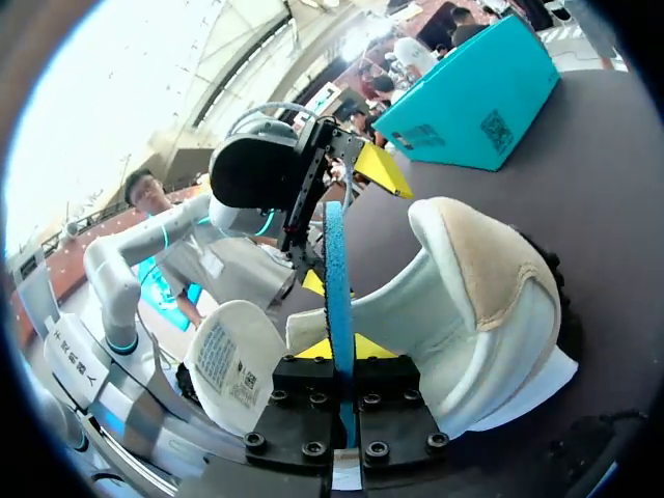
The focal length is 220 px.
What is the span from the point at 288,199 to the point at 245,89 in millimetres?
6611

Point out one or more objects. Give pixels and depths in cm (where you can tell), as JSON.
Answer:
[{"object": "insole", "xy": [336, 270], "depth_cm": 7.9}, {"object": "tongue", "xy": [223, 363]}, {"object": "heel cup", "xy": [467, 302]}]

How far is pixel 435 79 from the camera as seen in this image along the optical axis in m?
0.165

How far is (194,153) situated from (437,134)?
20.605 ft

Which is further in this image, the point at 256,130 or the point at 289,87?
the point at 289,87

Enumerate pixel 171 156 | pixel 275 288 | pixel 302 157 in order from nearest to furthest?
pixel 302 157, pixel 275 288, pixel 171 156

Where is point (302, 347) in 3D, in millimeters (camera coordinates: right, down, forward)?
(-26, 53, 117)

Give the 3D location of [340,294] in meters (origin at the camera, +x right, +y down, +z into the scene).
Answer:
(-0.002, 0.014, 0.076)

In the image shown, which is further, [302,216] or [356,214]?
[356,214]

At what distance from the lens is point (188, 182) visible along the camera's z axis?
4515 millimetres

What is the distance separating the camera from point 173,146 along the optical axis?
11.618 ft

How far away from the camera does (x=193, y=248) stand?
80.2 cm

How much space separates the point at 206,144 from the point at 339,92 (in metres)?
4.151

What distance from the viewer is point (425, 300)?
118mm

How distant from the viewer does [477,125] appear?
0.187 meters

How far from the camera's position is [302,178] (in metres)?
0.184

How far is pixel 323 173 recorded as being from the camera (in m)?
0.183

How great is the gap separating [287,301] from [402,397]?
0.690 m
